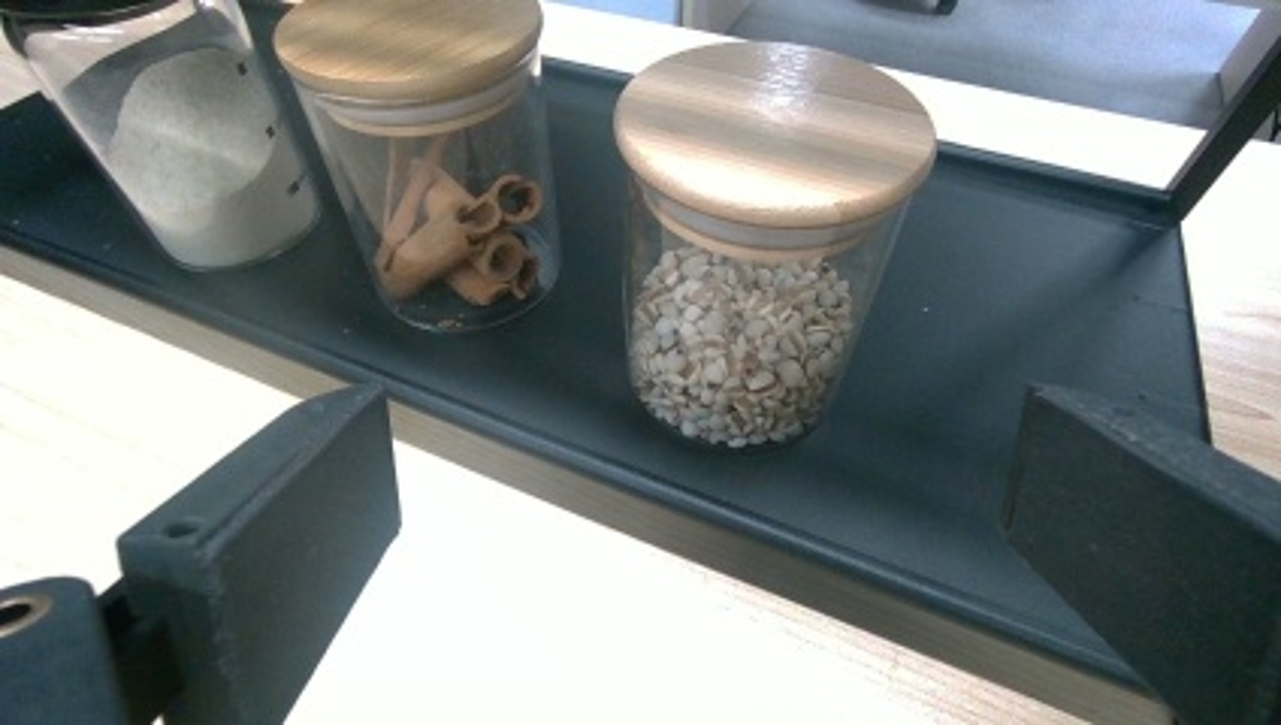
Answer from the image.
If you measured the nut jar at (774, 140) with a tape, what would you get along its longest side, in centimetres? Around 9.8 cm long.
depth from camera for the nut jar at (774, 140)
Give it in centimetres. It's roughly 12.8 cm from the lens.
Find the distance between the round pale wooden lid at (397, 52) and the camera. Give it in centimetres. It's roughly 15.0 cm from the lens.
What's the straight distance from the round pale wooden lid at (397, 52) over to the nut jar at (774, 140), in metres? I get 0.089 m.
